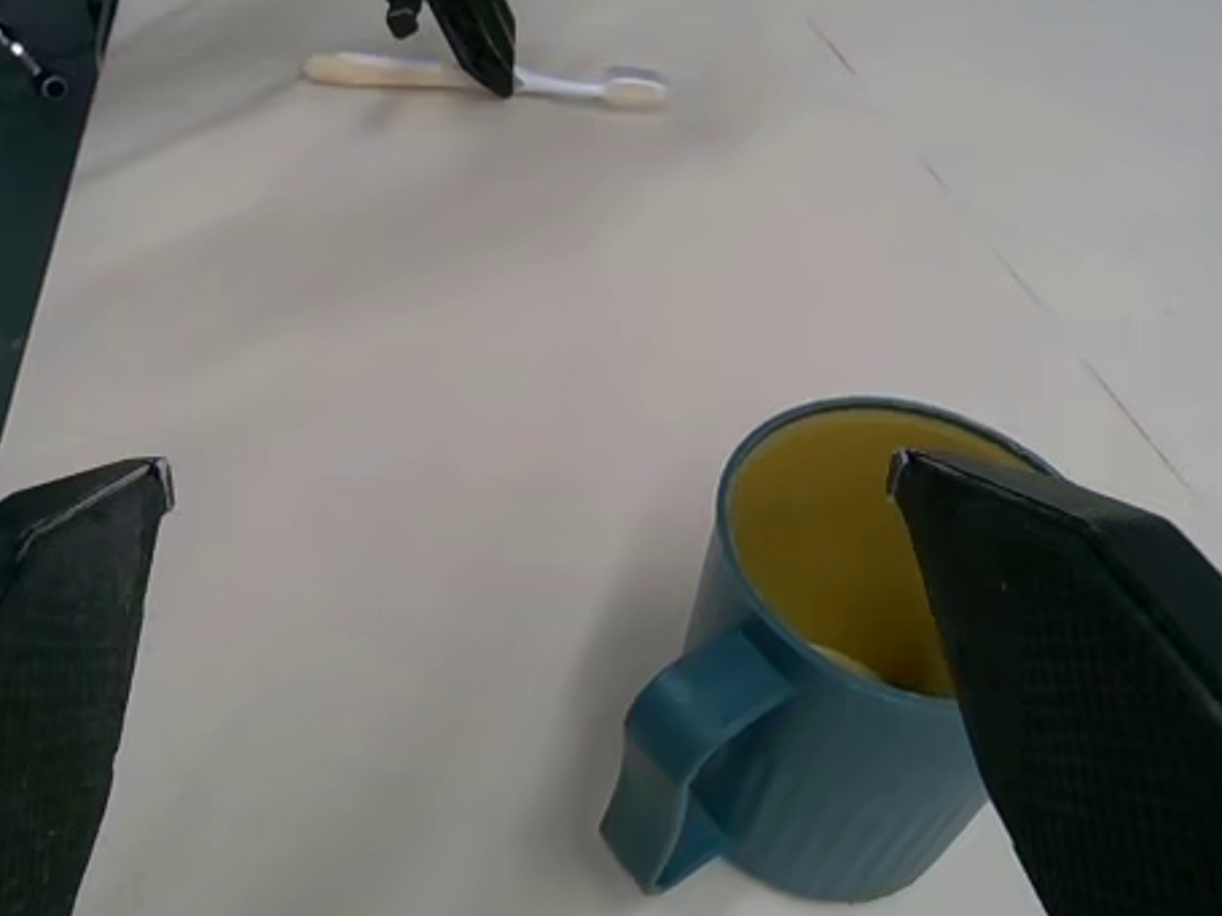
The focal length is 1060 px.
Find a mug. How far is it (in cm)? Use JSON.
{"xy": [801, 750], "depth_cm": 19.9}
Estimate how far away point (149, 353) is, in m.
0.387
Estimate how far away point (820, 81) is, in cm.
55.0
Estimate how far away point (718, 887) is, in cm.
24.5
